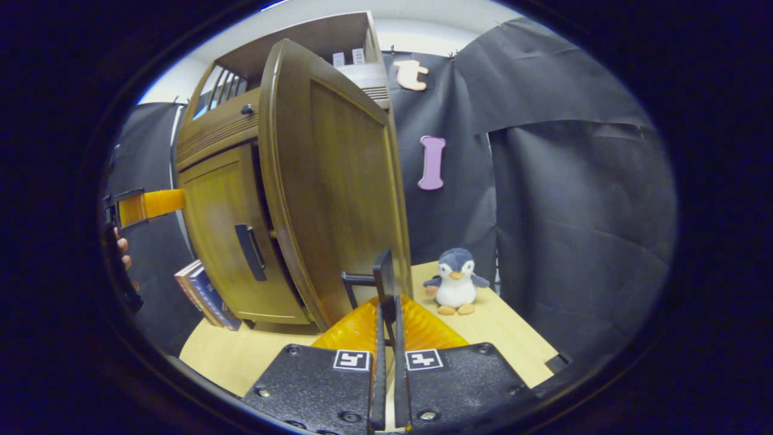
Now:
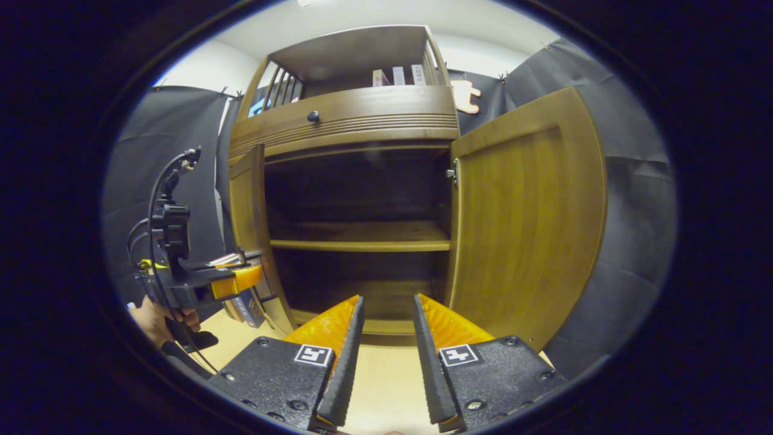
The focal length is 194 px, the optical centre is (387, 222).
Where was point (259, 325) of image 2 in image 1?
[238, 328]
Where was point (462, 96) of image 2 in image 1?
[409, 74]
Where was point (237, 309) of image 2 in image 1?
[213, 314]
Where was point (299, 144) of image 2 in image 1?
[236, 137]
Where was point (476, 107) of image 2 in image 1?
[423, 84]
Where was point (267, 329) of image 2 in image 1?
[247, 330]
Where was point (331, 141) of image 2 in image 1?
[264, 129]
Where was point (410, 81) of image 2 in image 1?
[350, 64]
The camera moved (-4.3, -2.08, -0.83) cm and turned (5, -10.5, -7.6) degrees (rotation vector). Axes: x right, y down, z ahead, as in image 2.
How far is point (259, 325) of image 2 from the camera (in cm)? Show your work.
In image 1: (238, 328)
Lens distortion: too large to triangulate
Depth by eye ≈ 50.4 cm
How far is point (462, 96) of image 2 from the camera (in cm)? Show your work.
In image 1: (409, 74)
Lens distortion: too large to triangulate
Depth by eye ≈ 85.0 cm
